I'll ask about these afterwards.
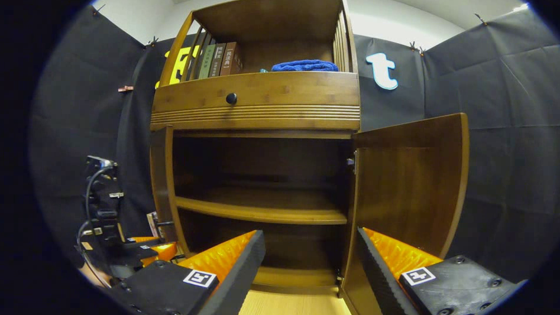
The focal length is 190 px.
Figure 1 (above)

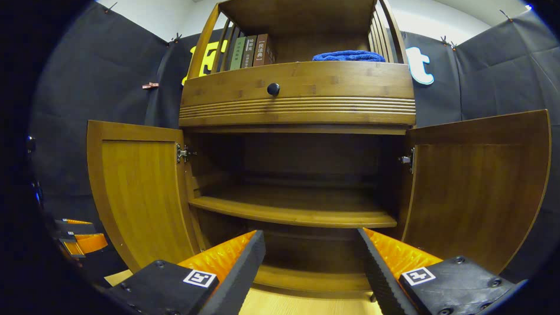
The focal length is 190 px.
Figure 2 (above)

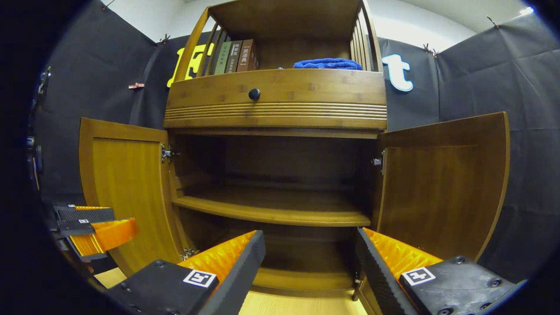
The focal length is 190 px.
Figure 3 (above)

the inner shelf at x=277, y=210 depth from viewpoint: 49.1 cm
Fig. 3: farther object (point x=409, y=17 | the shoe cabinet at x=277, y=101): point x=409, y=17
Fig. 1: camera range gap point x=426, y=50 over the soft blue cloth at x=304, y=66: 35.2 cm
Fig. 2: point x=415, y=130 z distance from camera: 28.2 cm
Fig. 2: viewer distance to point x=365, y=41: 66.9 cm
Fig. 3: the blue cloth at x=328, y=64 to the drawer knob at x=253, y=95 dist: 24.4 cm
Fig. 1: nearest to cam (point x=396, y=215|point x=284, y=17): point x=396, y=215
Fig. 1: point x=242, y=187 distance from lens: 78.4 cm
